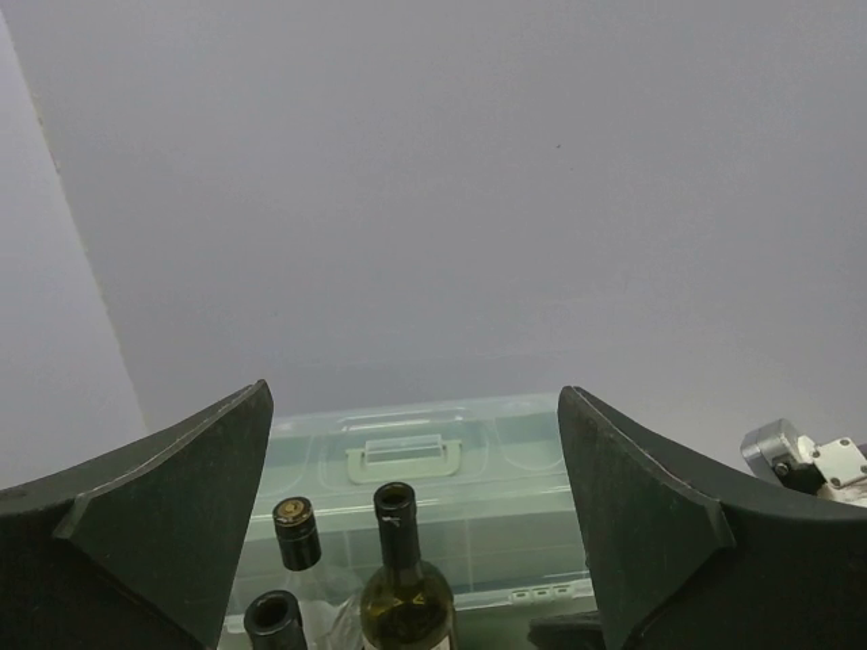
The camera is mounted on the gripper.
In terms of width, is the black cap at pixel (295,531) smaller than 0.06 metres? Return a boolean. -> True
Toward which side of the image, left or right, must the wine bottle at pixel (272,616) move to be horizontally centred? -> Right.
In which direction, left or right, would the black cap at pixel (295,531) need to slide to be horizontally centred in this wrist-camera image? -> Right.
